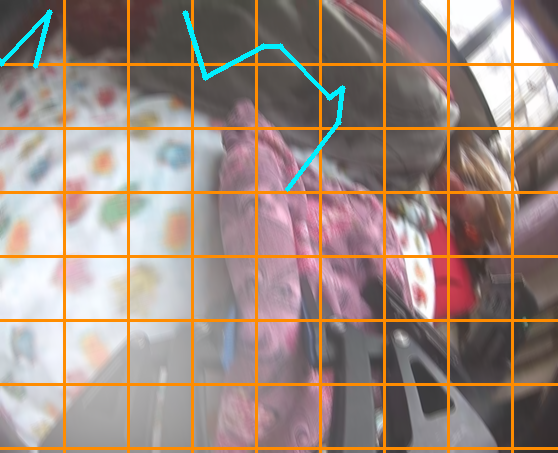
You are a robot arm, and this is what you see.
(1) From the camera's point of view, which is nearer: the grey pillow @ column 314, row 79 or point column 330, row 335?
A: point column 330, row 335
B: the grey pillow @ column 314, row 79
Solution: A: point column 330, row 335
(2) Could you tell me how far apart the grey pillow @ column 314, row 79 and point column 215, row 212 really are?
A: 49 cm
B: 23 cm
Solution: B: 23 cm
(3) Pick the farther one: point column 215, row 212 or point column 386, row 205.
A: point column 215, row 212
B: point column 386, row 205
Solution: B: point column 386, row 205
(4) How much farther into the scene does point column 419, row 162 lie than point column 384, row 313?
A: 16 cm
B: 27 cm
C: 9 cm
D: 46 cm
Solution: A: 16 cm
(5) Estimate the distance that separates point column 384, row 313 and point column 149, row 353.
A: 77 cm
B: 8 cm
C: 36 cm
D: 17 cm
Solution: D: 17 cm
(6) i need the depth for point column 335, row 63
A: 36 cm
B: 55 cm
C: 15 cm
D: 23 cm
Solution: D: 23 cm
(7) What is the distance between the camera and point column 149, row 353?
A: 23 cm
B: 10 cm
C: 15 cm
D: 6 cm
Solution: D: 6 cm
